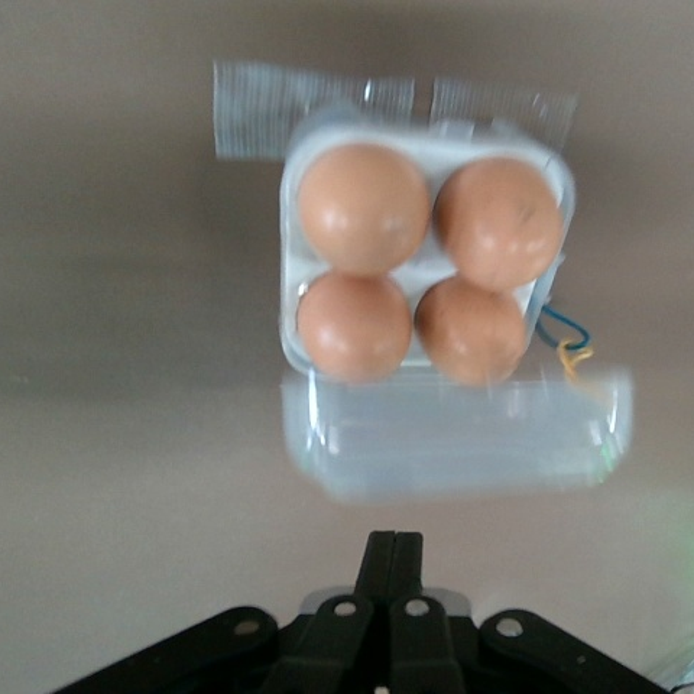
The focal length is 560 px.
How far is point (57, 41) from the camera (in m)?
0.172
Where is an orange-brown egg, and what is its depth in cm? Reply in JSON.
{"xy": [365, 206], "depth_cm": 17.0}
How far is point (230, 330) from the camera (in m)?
0.250
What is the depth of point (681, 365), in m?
0.334
